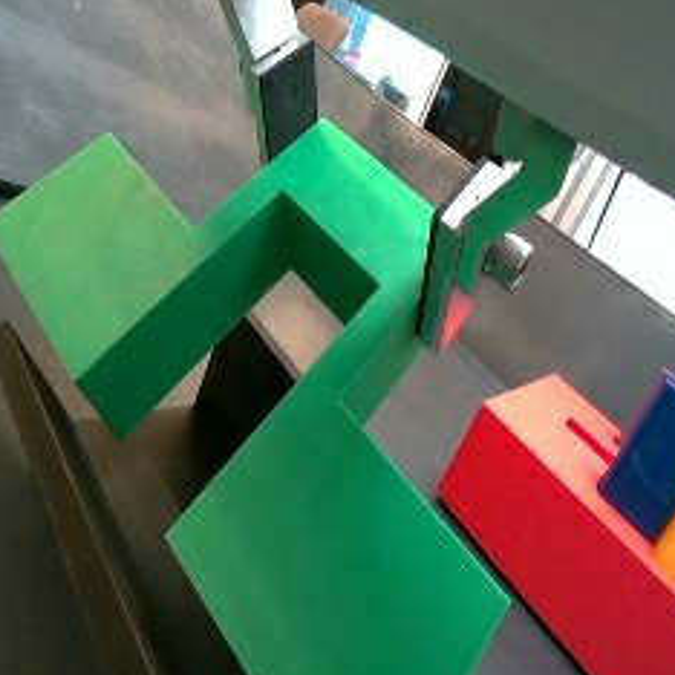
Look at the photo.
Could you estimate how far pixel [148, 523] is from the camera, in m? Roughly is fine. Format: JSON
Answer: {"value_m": 0.14}
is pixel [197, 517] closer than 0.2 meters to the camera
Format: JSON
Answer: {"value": true}
